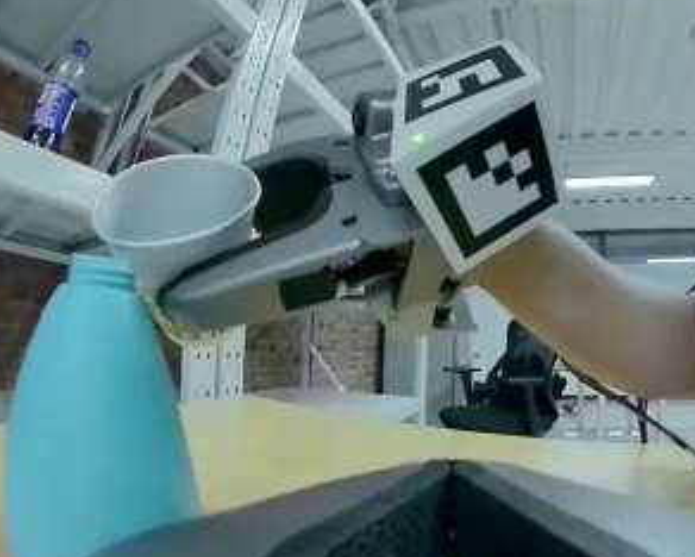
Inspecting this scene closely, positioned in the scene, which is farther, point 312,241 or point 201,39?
point 201,39

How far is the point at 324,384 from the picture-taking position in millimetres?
1715

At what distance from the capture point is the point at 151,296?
177mm

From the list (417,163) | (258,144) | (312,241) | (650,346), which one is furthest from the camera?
(258,144)

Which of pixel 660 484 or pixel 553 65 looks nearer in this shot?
pixel 660 484

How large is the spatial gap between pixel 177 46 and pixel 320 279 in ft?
2.753

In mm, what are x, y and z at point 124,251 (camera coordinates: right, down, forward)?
(-98, -12, 156)

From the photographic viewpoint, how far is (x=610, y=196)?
3.639 meters

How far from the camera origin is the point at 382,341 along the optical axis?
94.91 inches

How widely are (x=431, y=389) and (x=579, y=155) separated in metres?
2.641

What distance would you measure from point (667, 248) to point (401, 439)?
17.104 ft

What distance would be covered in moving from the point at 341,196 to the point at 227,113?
0.545 meters

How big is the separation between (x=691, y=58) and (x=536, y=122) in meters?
3.065

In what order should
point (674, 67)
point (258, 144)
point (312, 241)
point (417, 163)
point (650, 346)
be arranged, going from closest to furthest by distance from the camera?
point (417, 163), point (312, 241), point (650, 346), point (258, 144), point (674, 67)

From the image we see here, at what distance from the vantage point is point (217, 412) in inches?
19.11

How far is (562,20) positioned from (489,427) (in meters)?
2.487

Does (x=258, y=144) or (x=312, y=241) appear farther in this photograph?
(x=258, y=144)

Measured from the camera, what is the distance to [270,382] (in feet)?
5.182

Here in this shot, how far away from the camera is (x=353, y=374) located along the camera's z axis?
2.164 m

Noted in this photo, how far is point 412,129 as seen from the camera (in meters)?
0.137

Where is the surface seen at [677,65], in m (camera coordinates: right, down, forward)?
(2.247, -1.627, 1.650)

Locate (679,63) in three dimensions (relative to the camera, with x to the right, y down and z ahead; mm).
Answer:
(2241, -1631, 1620)

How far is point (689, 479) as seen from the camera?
179mm
